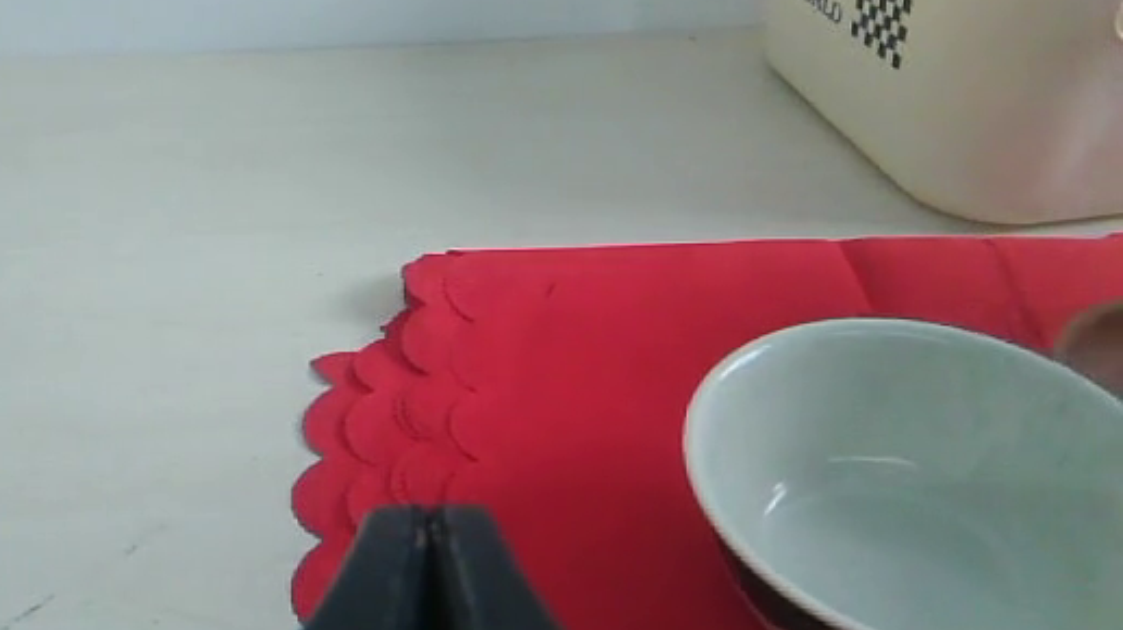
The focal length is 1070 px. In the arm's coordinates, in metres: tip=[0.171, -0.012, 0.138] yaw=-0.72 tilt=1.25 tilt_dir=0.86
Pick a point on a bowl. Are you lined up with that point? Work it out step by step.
Bowl: at (909, 502)
Spot straight below the gripper: below the image
Offset right in the image: about 0.144 m
Offset up in the image: about 0.148 m
Image right, in the arm's axes = (cos(yaw), sin(yaw)) = (cos(-0.72), sin(-0.72)) = (0.752, -0.659)
Image up, in the arm's axes = (-sin(yaw), cos(yaw)) = (0.659, 0.752)
Move = offset right * image right + offset up * image up = 0.144 * (0.752, -0.659) + 0.148 * (0.659, 0.752) = (0.206, 0.016) m
New position = tip + move = (0.171, -0.012) + (0.206, 0.016) = (0.377, 0.004) m
Length of the move = sqrt(0.206^2 + 0.016^2) = 0.207 m
Lined up (within 0.02 m)? 0.207 >= 0.02, so no
